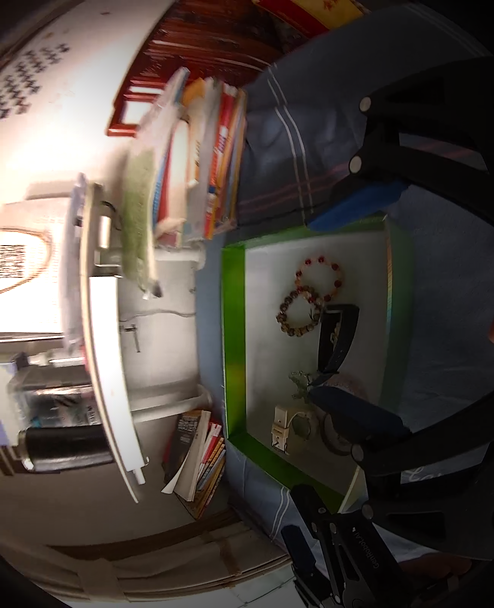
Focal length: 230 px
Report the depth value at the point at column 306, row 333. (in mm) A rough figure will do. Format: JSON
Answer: {"answer_mm": 269}
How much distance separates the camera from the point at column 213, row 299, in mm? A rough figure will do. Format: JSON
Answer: {"answer_mm": 462}
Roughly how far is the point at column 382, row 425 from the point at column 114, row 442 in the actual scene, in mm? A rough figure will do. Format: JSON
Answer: {"answer_mm": 279}
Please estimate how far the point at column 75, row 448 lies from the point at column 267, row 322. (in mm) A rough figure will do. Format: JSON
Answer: {"answer_mm": 333}
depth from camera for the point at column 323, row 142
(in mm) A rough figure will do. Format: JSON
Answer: {"answer_mm": 213}
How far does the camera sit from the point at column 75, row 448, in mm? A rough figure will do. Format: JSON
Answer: {"answer_mm": 212}
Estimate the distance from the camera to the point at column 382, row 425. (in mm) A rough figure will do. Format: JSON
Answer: {"answer_mm": 65}
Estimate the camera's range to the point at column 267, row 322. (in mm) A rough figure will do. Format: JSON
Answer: {"answer_mm": 316}
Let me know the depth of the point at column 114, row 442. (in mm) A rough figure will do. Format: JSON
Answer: {"answer_mm": 211}
